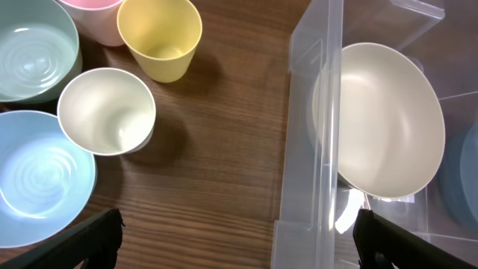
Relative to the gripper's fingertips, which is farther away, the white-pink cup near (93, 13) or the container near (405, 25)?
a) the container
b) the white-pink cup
a)

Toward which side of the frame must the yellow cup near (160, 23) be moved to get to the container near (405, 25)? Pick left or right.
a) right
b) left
a)

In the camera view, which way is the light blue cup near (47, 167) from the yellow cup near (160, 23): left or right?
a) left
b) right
a)

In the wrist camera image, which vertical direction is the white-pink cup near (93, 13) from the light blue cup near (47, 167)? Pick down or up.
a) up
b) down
a)

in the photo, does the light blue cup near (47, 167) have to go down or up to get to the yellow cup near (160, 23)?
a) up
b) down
a)

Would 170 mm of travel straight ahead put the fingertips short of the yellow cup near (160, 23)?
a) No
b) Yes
b)

